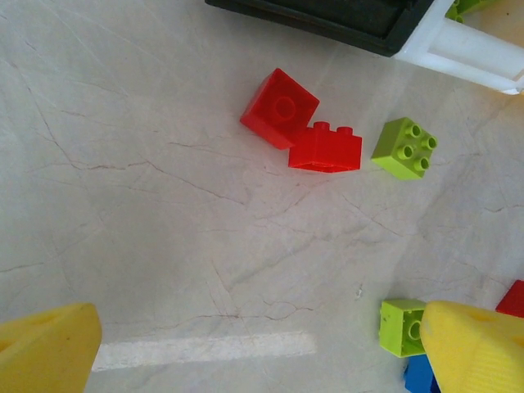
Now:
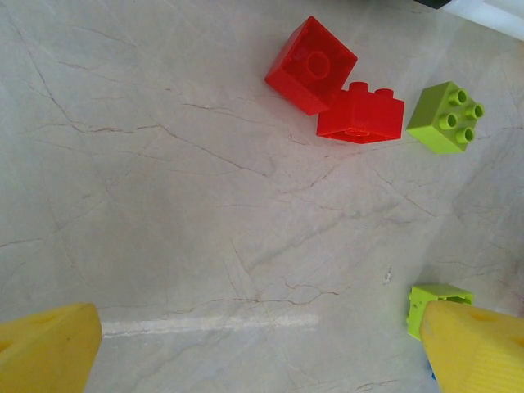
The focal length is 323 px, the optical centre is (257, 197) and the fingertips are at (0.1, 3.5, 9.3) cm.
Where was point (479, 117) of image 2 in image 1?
[433, 148]
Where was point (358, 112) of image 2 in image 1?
[320, 148]
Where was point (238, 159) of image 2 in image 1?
[218, 189]
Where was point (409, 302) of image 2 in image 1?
[380, 316]
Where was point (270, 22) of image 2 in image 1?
[245, 71]
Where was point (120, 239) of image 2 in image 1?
[113, 262]
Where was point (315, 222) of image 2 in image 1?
[289, 244]
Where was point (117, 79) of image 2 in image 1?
[111, 124]
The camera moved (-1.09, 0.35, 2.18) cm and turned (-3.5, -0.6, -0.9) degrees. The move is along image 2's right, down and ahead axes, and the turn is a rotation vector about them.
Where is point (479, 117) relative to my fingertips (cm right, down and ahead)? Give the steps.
Match in image 1: (433, 148)
Lens distortion: small
Without the rotation = (433, 148) rotated by (3.5, 0.6, 0.9) degrees = (440, 130)
Shift in x = 440 − 479 = -39 px
Pixels from centre = 440 − 257 = 183 px
Depth = (focal length × move right − pixels from centre × move ahead) ÷ shift = (323 × (-1.09) − 183 × 2.18) ÷ (-39) = (-352.07 − 398.94) ÷ (-39) = -751.01 ÷ (-39) = 19.3 cm
Right of the camera ≈ 13.5 cm
Down from the camera ≈ -4.9 cm
Offset = (right, down, depth) − fingertips = (13.5, -4.9, 19.3) − (0.1, 3.5, 9.3) = (13.4, -8.4, 10.0) cm
Would the fingertips close on that exact spot? no
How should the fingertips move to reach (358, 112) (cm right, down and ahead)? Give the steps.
Match in image 1: (320, 148)
Lens distortion: small
Without the rotation = (320, 148) rotated by (3.5, 0.6, 0.9) degrees = (325, 129)
Shift in x = 325 − 358 = -33 px
Pixels from centre = 325 − 257 = 68 px
Depth = (focal length × move right − pixels from centre × move ahead) ÷ shift = (323 × (-1.09) − 68 × 2.18) ÷ (-33) = (-352.07 − 148.24) ÷ (-33) = -500.31 ÷ (-33) = 15.2 cm
Right of the camera = (x − centre x) × depth ÷ focal length = (358 − 257) × 15.2 ÷ 323 = 4.8 cm
Down from the camera = (y − centre y) × depth ÷ focal length = (112 − 197) × 15.2 ÷ 323 = -4.0 cm
Offset = (right, down, depth) − fingertips = (4.8, -4.0, 15.2) − (0.1, 3.5, 9.3) = (4.7, -7.5, 5.9) cm
Would the fingertips close on that exact spot? no
